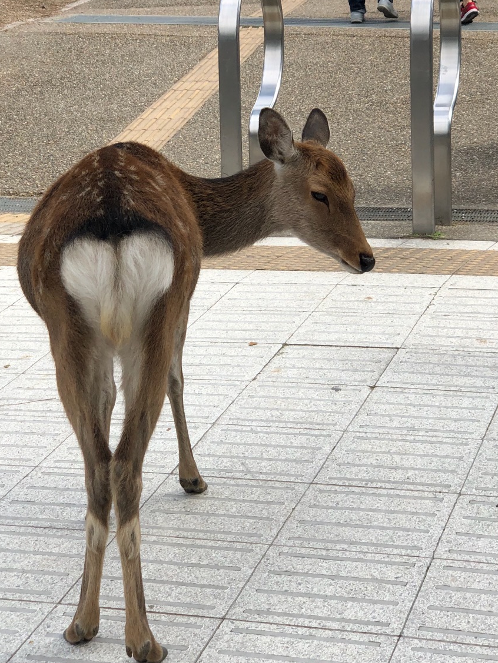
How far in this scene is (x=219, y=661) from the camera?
3.04 meters

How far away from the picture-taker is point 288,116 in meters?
9.45

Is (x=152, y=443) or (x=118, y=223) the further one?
(x=152, y=443)

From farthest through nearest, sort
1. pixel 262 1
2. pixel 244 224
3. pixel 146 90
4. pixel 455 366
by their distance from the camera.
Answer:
pixel 146 90 > pixel 262 1 > pixel 455 366 > pixel 244 224

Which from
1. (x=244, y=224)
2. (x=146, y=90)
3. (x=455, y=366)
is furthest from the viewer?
(x=146, y=90)

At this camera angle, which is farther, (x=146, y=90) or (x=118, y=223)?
(x=146, y=90)

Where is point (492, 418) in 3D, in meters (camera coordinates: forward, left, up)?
(4.48, -0.85, -0.30)

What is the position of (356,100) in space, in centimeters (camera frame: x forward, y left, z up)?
(992, -84, 181)

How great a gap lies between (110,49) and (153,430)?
9.06 m

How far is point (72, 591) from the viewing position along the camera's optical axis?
3.41 m

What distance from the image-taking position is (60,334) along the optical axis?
300 centimetres

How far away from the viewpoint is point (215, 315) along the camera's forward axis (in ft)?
18.9

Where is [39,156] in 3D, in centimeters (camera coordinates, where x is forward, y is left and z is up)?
(910, 151, 126)

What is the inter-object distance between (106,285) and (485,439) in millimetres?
1905

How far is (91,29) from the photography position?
1257 cm

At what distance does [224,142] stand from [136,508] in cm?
494

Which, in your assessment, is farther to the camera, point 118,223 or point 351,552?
point 351,552

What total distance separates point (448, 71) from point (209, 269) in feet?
6.84

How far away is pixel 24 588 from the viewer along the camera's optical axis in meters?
3.43

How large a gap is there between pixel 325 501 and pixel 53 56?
27.6 ft

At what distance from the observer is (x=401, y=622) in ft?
10.5

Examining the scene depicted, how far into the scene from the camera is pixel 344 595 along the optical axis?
3343 mm

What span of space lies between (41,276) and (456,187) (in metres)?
5.49
